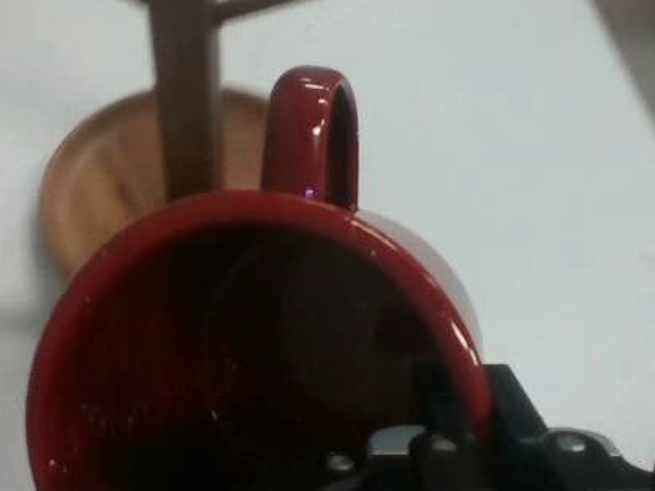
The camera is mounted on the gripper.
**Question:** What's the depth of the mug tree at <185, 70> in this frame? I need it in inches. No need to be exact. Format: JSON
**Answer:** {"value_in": 14}

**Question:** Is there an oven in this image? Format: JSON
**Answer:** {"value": false}

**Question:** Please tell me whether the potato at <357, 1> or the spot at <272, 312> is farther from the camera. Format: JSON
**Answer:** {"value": null}

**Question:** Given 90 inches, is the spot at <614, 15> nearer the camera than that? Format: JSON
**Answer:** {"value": true}

